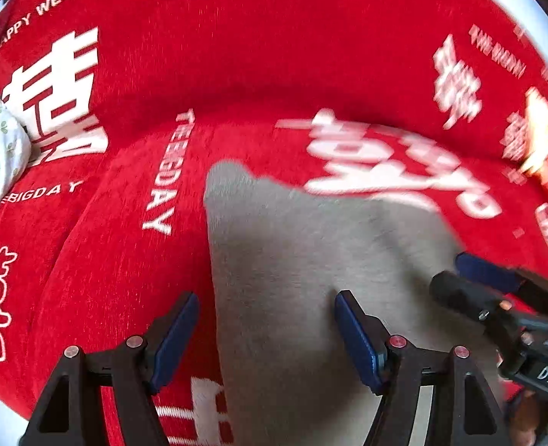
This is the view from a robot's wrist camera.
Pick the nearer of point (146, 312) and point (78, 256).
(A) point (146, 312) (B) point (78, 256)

A

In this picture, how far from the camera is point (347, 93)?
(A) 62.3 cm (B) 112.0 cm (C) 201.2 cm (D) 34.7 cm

D

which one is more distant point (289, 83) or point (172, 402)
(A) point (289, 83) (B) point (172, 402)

A

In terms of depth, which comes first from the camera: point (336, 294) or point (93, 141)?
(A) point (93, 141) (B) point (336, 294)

B

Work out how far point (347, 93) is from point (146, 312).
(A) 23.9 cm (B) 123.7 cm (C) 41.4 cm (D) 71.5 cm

C

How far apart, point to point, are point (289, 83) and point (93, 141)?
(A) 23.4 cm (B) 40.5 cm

B

